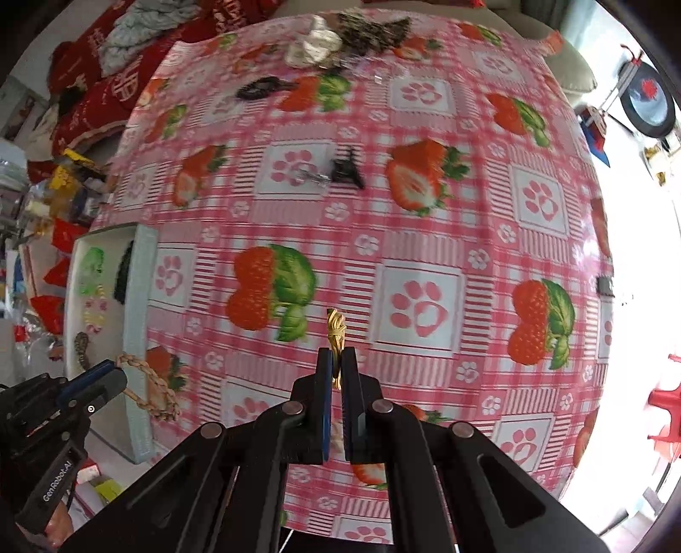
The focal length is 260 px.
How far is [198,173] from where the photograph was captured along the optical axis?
0.860 feet

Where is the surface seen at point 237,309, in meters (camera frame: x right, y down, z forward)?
(-0.089, 0.018, 0.230)

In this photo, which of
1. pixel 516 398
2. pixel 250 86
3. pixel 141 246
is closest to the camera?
pixel 516 398

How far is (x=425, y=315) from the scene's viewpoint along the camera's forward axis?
0.20 m

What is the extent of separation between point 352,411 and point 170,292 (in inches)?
10.03

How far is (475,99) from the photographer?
216 mm

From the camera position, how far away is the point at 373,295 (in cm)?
21.1

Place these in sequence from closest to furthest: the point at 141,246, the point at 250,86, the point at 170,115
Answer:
the point at 141,246, the point at 250,86, the point at 170,115

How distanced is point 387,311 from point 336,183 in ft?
0.41

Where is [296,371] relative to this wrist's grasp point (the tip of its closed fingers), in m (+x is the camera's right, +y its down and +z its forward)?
(-0.033, 0.032, 0.085)

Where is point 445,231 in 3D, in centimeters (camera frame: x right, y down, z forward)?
(9.6, -5.1, 20.7)

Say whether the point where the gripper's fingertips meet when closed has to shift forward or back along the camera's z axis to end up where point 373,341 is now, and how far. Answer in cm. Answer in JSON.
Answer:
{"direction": "forward", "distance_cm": 7.7}

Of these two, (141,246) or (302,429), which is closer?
(302,429)

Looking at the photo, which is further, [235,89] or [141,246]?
[235,89]

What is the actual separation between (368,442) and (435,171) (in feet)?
0.76

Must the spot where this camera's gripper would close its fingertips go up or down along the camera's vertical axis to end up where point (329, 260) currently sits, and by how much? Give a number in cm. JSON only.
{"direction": "up", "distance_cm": 6.2}

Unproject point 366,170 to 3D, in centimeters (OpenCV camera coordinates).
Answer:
(3.1, -11.2, 22.7)

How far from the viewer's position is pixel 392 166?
0.22 m

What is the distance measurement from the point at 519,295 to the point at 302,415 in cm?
21.1

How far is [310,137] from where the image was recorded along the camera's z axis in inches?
9.53

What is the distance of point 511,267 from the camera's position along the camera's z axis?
19.2cm

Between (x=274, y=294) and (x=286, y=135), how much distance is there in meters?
0.17

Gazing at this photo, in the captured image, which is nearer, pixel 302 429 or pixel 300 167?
pixel 302 429

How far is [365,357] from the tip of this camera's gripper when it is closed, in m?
0.08

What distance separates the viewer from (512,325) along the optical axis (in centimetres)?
18.6

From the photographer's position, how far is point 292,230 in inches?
9.09

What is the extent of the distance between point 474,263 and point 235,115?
32.7cm
